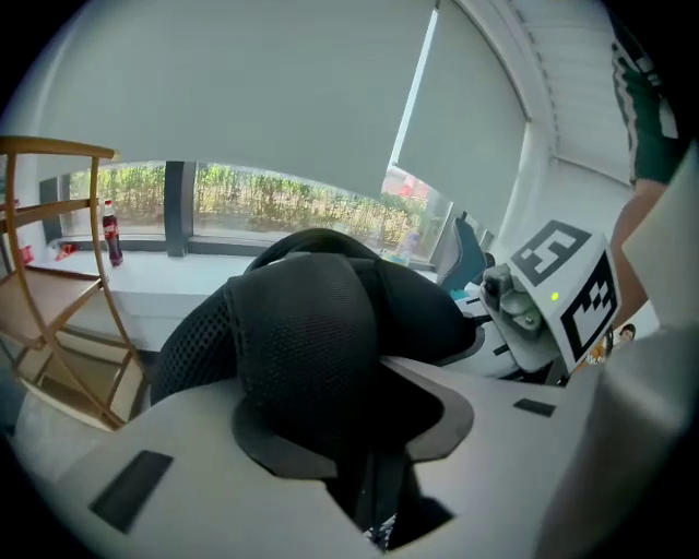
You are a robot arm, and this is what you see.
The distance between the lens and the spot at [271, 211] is 30.6 inches.
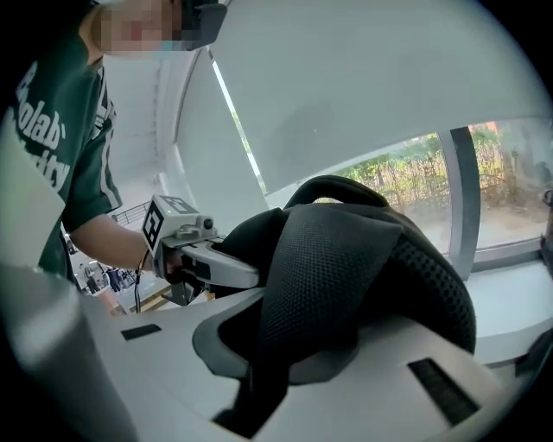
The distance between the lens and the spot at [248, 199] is 37.2 inches.
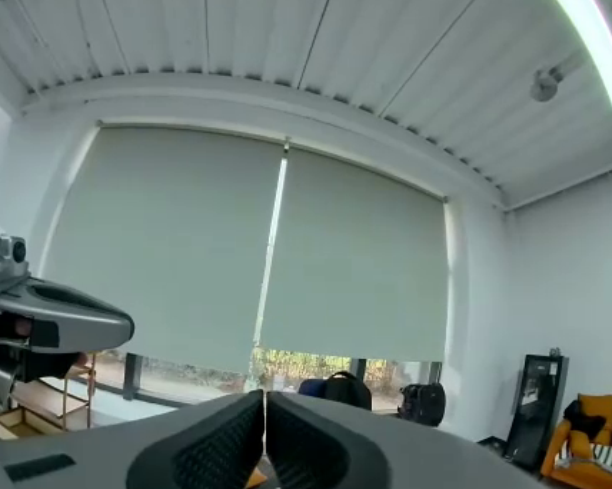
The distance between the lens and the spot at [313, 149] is 89.0 inches.
